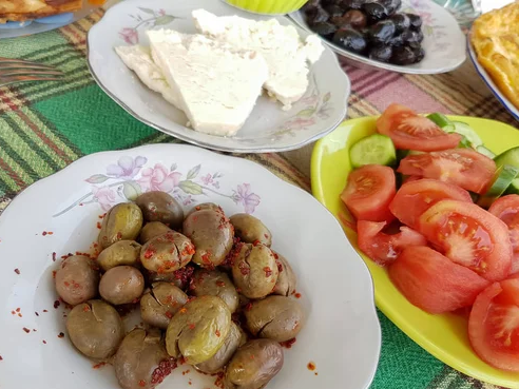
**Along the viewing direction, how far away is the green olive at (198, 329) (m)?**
About 0.282 metres from the camera.

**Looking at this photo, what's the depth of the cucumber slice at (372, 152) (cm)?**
Depth: 40.2 centimetres.

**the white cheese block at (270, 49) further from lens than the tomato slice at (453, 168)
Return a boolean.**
true

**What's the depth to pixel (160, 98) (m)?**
Roughly 0.404 metres from the viewpoint.

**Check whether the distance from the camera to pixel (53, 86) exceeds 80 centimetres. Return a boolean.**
false

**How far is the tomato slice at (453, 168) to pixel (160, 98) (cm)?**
I get 17.0 centimetres.

